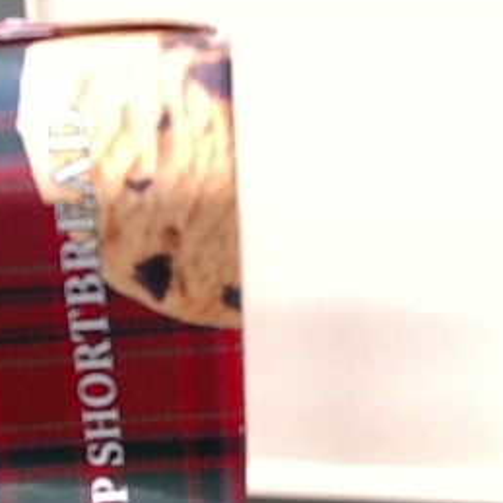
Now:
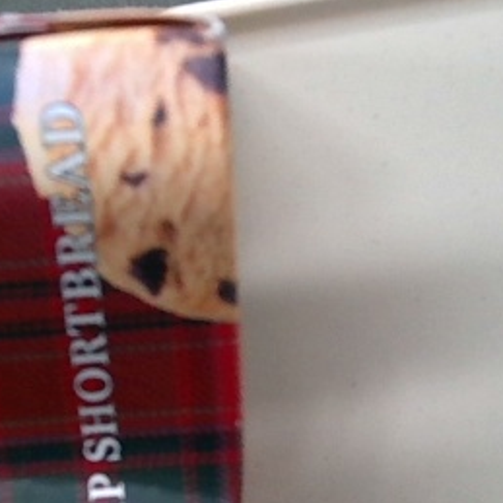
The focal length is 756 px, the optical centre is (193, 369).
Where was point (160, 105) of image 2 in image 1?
moved
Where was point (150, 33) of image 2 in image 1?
moved
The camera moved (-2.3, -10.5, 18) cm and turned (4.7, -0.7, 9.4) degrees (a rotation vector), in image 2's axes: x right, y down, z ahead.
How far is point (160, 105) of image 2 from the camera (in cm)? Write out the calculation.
In image 1: it moved, so can't triangulate
Estimated depth ≈ 7.3 cm
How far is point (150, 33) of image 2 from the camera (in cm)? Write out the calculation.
In image 1: it moved, so can't triangulate
Estimated depth ≈ 7.2 cm
